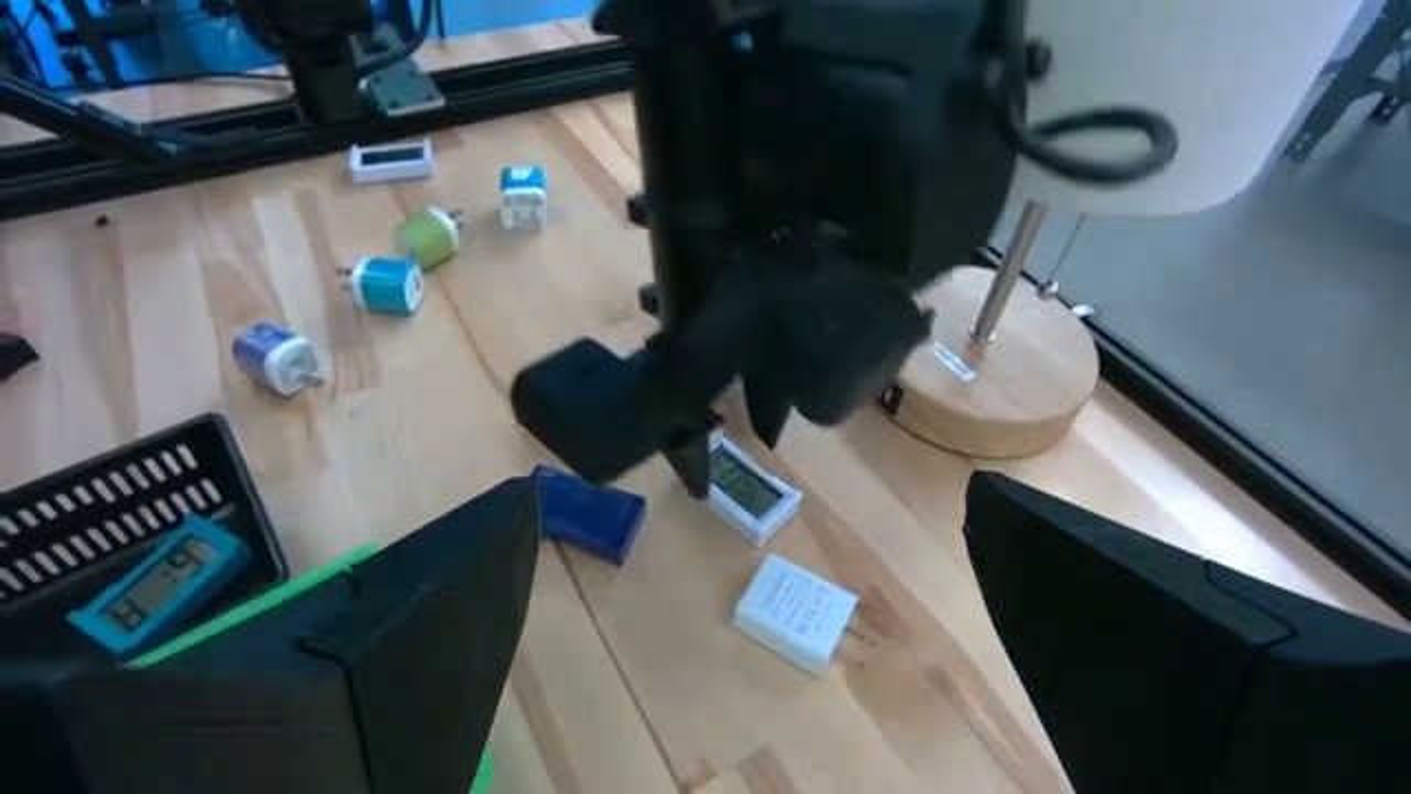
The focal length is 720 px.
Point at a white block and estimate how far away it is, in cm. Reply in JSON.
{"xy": [796, 607], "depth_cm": 32.5}
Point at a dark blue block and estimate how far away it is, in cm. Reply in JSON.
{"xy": [589, 514], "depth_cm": 35.9}
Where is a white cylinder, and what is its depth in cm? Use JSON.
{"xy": [1213, 62], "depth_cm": 24.6}
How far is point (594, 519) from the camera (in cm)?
35.7
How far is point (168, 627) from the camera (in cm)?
31.4
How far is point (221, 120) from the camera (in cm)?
58.9
